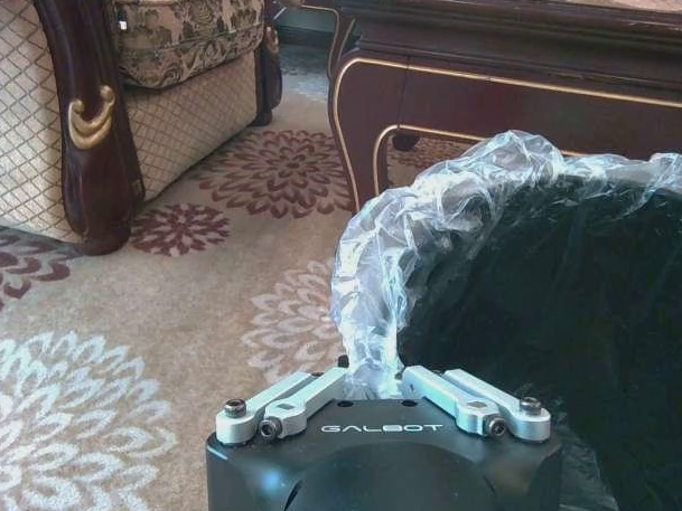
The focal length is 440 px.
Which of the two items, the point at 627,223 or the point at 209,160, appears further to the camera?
the point at 209,160

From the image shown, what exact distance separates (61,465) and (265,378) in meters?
0.280

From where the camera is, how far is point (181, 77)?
37.10 inches

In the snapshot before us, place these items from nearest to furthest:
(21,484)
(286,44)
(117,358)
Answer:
(21,484), (117,358), (286,44)

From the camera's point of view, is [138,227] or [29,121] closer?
[29,121]

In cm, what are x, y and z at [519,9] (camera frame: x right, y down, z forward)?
(22.8, -31.6, 56.2)

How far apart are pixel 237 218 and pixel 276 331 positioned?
0.390 meters

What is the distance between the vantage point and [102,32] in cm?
74.8

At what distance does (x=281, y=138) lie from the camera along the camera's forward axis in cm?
148.3

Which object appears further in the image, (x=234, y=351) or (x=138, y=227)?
(x=138, y=227)

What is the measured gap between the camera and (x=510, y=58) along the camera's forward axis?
623 millimetres

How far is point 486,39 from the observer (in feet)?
2.014

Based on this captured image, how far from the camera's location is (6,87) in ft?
2.314

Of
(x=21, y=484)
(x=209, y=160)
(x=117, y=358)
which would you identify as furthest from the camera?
(x=209, y=160)

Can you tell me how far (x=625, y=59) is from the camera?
0.587 m

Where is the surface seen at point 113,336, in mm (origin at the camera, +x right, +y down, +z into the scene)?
(-377, 134, 728)

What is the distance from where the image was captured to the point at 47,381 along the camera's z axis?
0.646 m

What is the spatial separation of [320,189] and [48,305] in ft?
2.255

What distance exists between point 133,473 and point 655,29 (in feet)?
2.797

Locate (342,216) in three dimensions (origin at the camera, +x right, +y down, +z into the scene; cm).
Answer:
(0.3, -9.6, 109.4)

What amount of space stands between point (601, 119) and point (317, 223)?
2.046ft

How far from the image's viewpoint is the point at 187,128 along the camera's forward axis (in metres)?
1.088

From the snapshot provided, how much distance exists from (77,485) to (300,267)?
0.522 meters
